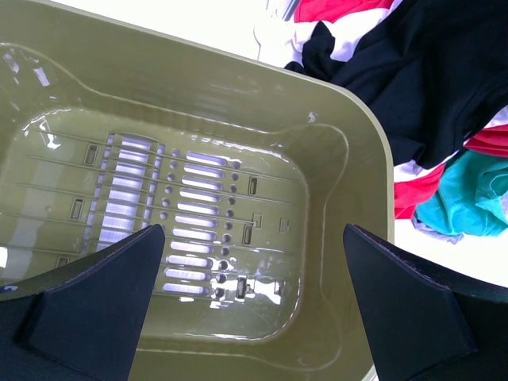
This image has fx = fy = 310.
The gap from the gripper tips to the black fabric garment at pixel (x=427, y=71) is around 40.5 cm.
